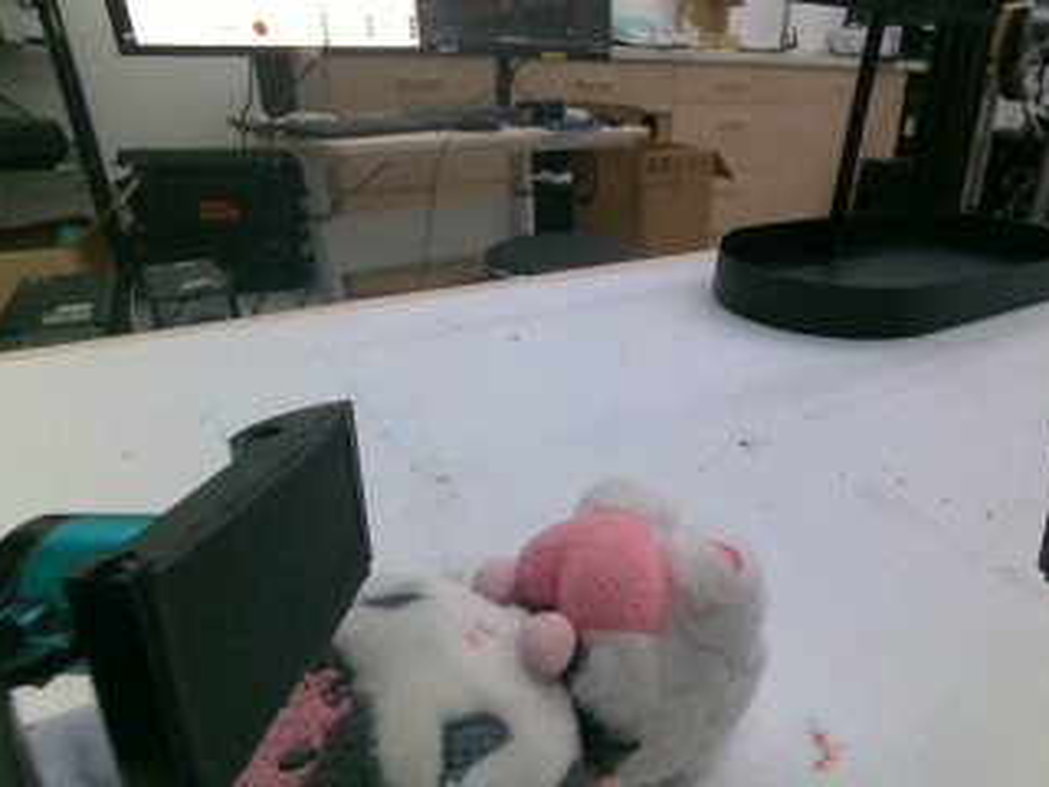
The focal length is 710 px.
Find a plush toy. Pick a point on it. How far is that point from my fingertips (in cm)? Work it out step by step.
Where the fingertips would meet: pixel (697, 434), depth ≈ 11.2 cm
Plush toy: pixel (640, 588), depth ≈ 12.5 cm
Forward = object depth - fingertip depth = 12.5 - 11.2 = 1.3 cm
Right of the fingertips ≈ -0.9 cm
Down from the fingertips ≈ 2.8 cm
Total distance = √(forward² + right² + down²) = √(1.3² + (-0.9)² + 2.8²) = 3.2 cm
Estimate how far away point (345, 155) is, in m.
1.26
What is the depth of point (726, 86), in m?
2.54
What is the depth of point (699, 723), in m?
0.13
